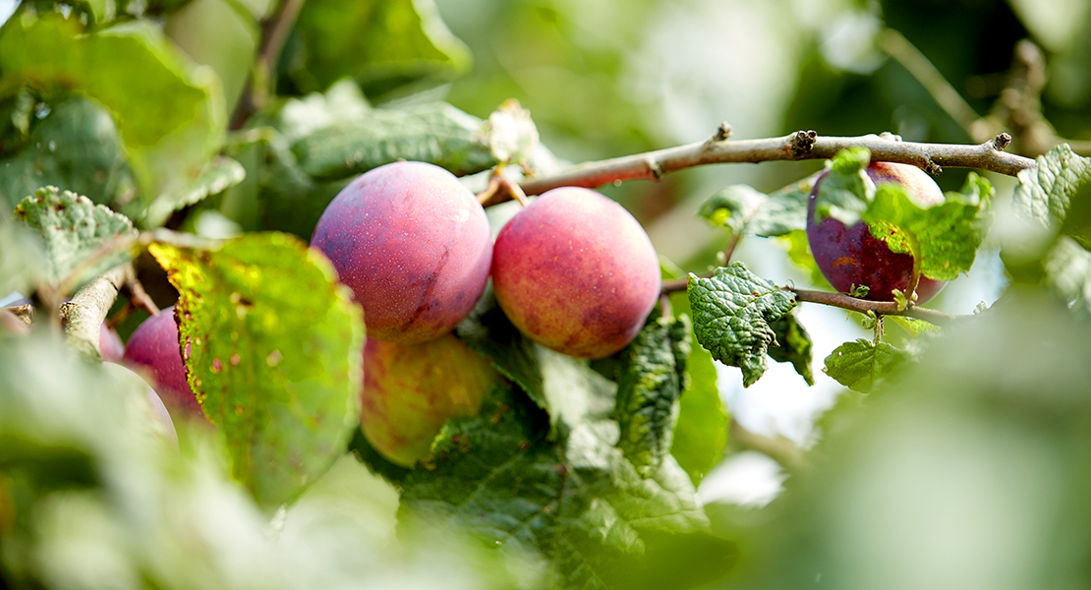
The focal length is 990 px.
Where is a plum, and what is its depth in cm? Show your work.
Pixel: (407, 249)
Edges: (370, 170), (446, 331)
Size in pixels = sqrt((446 - 370)^2 + (331 - 170)^2) = 178 px
Actual size ≈ 4.5 cm
Distance from the camera = focal length * actual size / size in pixels = 990 * 4.5 / 178 = 25.0 cm
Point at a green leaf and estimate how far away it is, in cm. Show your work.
Pixel: (269, 356)
Edges: (235, 240), (305, 487)
Size in pixels = sqrt((305 - 235)^2 + (487 - 240)^2) = 257 px
Actual size ≈ 5.2 cm
Distance from the camera = focal length * actual size / size in pixels = 990 * 5.2 / 257 = 20.0 cm
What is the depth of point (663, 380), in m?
0.28
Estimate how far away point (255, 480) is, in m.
0.20
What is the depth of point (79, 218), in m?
0.23
